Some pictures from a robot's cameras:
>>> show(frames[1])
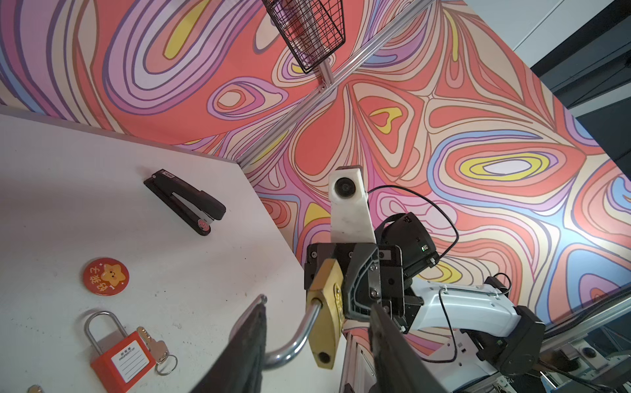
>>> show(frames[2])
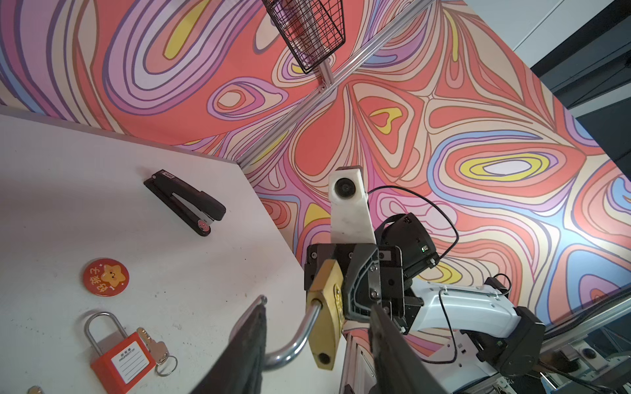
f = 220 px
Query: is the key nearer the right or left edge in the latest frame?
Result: left
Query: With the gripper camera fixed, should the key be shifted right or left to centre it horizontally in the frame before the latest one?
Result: right
